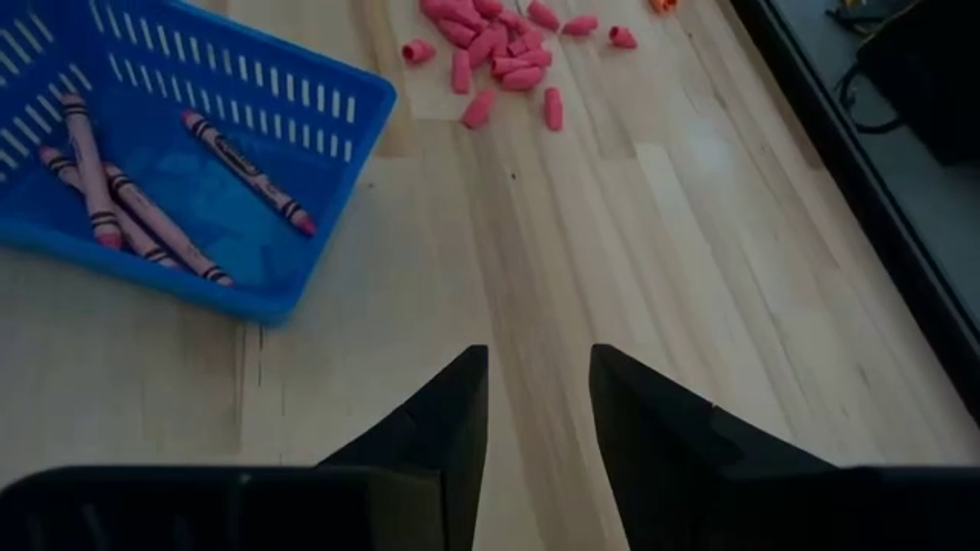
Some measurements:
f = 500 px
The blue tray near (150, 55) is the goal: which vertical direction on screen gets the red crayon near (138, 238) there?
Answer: up
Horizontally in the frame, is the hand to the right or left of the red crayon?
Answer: right
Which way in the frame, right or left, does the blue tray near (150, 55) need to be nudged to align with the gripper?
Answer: right
